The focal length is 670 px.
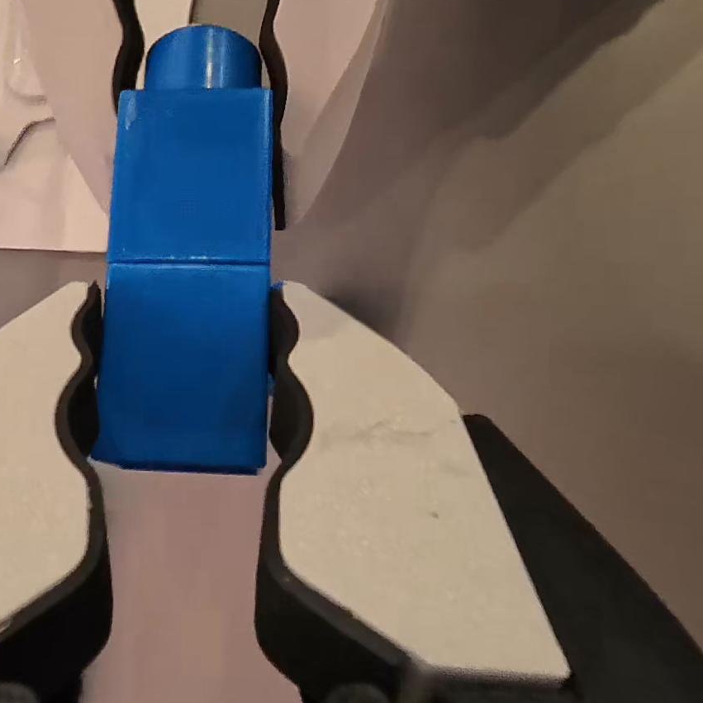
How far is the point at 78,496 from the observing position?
74 mm

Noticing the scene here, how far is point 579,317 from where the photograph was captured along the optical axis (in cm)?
26.8

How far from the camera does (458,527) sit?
8.1cm

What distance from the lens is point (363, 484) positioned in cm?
8.4

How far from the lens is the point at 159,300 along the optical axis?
11.7 cm

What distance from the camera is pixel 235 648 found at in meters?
0.276

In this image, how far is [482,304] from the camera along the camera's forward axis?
27.6 cm
